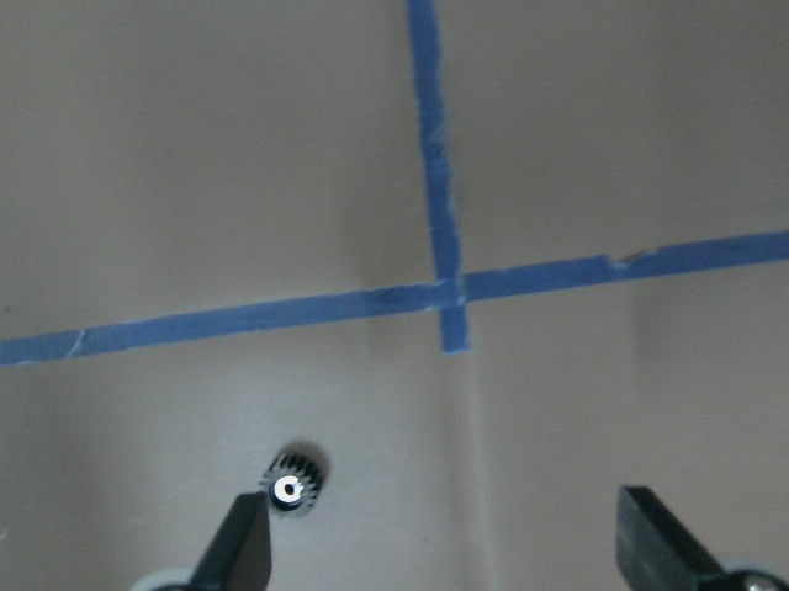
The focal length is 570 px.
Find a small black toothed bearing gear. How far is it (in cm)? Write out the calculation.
Position in the image: (291, 483)
Edge pixels: (266, 472), (317, 493)
Span in pixels = sqrt((317 - 266)**2 + (493 - 472)**2) = 55 px
Actual span ~ 2.1 cm
Distance from the camera = focal length * actual span / span in pixels = 570 * 2.1 / 55 = 21.8 cm
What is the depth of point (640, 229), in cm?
19.9
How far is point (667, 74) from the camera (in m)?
0.190
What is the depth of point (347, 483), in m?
0.221
